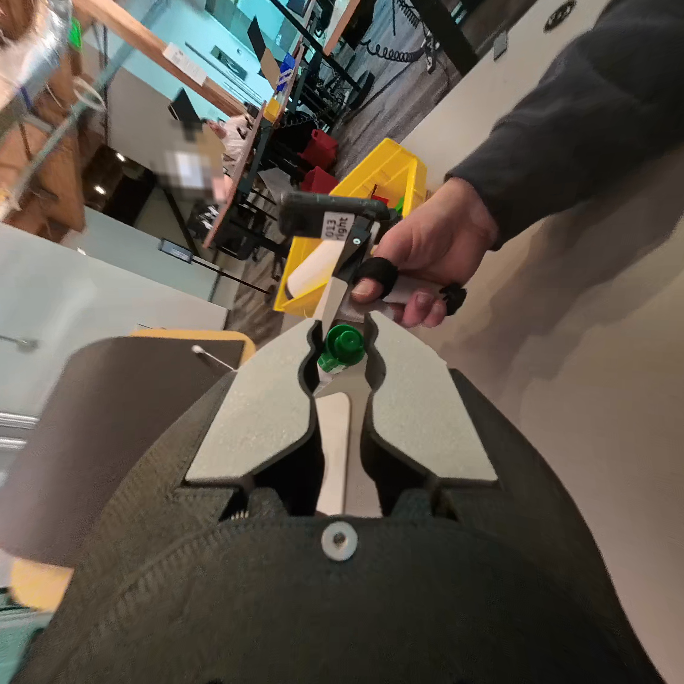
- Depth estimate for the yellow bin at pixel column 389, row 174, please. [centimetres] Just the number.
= 46.6
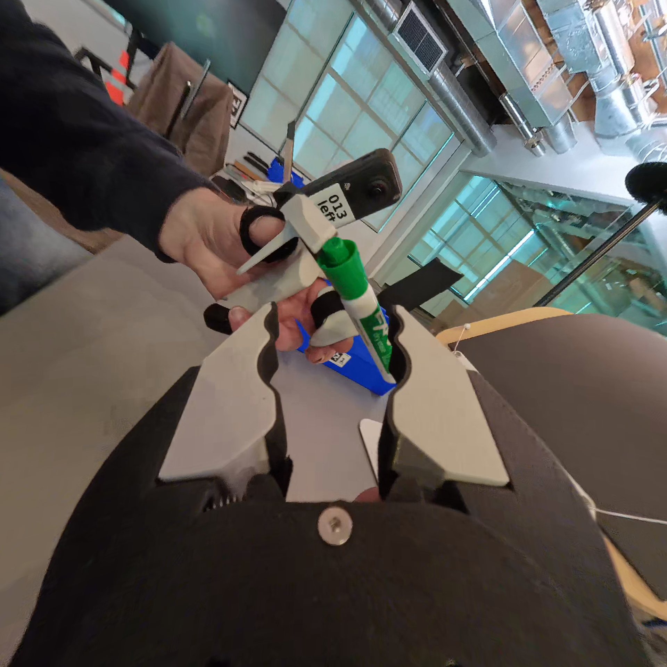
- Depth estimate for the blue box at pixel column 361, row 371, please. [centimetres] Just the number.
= 51.8
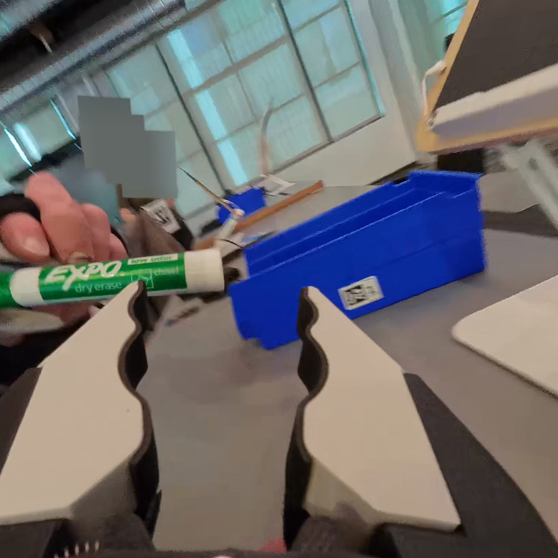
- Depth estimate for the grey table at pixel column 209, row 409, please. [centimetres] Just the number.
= 40.3
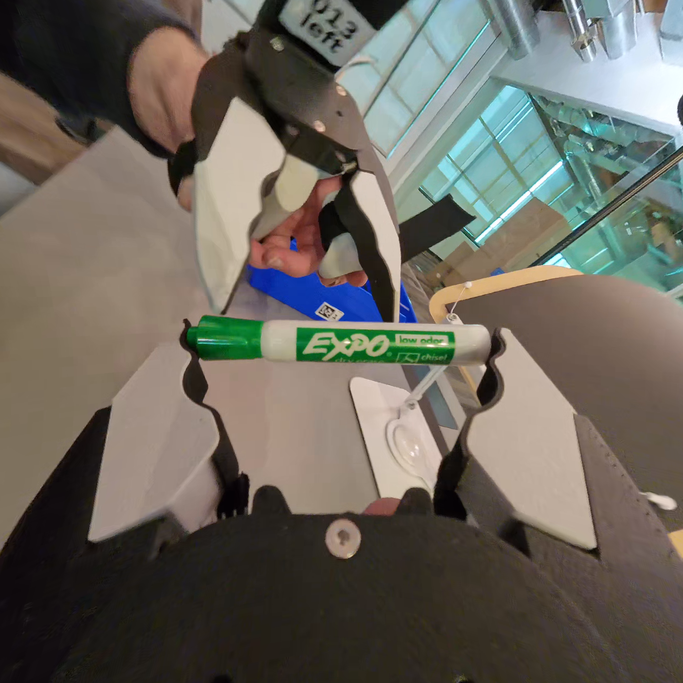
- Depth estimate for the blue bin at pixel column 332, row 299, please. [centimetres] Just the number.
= 46.0
